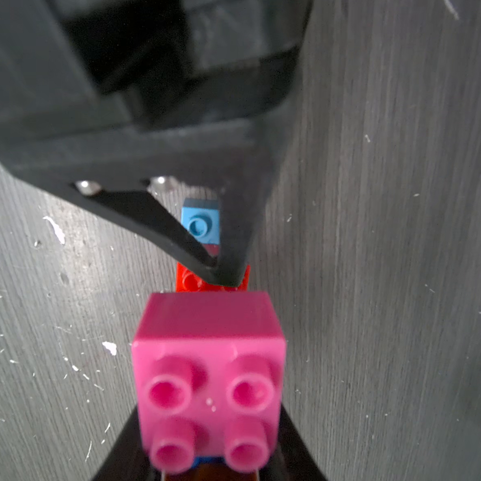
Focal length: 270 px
Do you know how far the fingertips are from the pink brick seen at <210, 339>? Reply in plain English.
=> 50 mm in a straight line.
